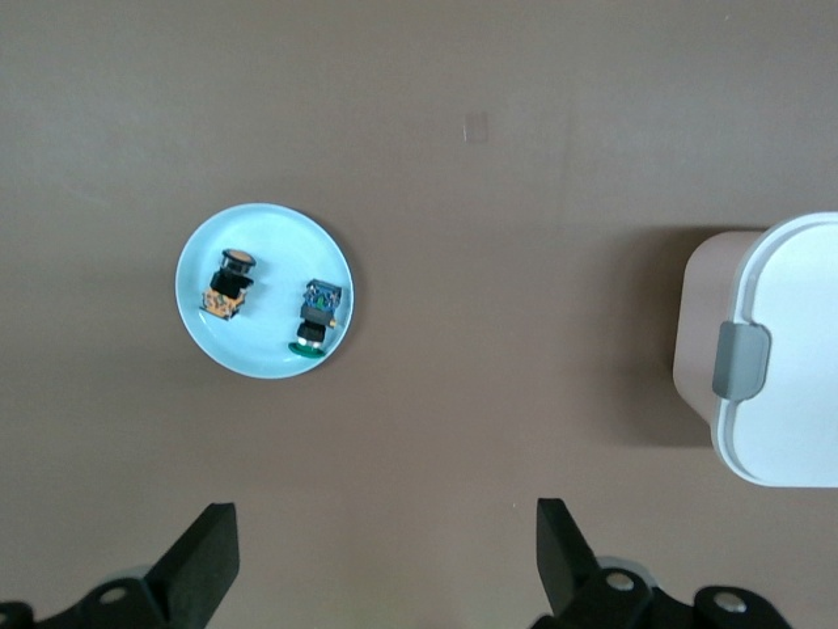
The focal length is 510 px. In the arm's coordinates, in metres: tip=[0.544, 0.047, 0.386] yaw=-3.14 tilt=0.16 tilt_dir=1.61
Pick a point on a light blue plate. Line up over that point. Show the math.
Light blue plate: at (292, 249)
Going straight down, the gripper lands at: (411, 289)
Error right in the image ≈ -0.124 m
Error up in the image ≈ 0.045 m
Image right, in the arm's axes = (cos(yaw), sin(yaw)) = (cos(-3.14), sin(-3.14)) = (-1.000, -0.002)
Image up, in the arm's axes = (-sin(yaw), cos(yaw)) = (0.002, -1.000)
Move = error right × image right + error up × image up = -0.124 × (-1.000, -0.002) + 0.045 × (0.002, -1.000) = (0.124, -0.045) m
Goal = tip + move = (0.544, 0.047) + (0.124, -0.045) = (0.668, 0.002) m
Length of the move = √(0.124² + (-0.045)²) = 0.132 m
Lined up before the move (within 0.02 m)? 0.132 ≥ 0.02, so no
